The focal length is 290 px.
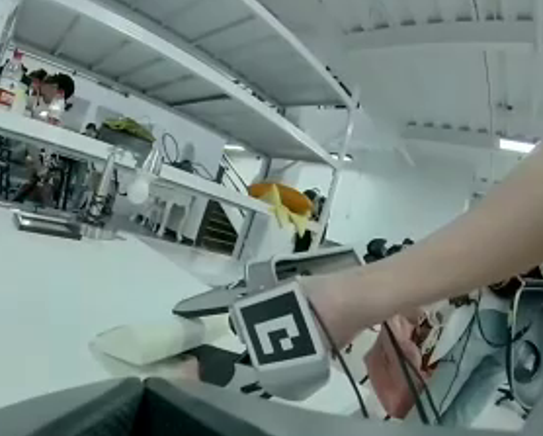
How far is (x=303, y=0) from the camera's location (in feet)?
7.468

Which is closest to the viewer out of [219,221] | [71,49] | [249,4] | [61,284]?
[61,284]

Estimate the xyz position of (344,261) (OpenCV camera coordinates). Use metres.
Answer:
(0.066, 0.037, 0.280)

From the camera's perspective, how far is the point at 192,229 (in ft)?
13.388

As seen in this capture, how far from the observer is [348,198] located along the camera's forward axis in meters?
5.483

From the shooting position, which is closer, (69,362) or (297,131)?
(69,362)

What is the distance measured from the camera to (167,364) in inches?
10.06

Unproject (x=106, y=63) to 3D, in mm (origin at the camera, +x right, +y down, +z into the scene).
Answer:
(-661, -704, 1068)

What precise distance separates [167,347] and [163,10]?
5.188ft

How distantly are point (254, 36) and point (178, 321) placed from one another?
1.510 meters

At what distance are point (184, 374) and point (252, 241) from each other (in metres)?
2.002

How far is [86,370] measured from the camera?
0.628ft

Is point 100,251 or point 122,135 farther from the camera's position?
point 122,135

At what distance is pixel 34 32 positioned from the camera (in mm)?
773

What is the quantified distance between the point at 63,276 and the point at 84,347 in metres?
0.178

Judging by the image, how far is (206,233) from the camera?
4.278 meters

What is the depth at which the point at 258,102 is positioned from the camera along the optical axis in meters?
1.273

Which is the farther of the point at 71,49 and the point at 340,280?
the point at 71,49

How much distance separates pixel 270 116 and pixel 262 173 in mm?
947

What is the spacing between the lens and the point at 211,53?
165.3cm

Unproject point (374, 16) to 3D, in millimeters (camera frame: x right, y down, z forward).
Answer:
(976, -1633, 2385)

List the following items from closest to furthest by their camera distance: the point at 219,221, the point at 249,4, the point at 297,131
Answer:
1. the point at 249,4
2. the point at 297,131
3. the point at 219,221

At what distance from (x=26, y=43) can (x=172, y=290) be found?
1.278 m
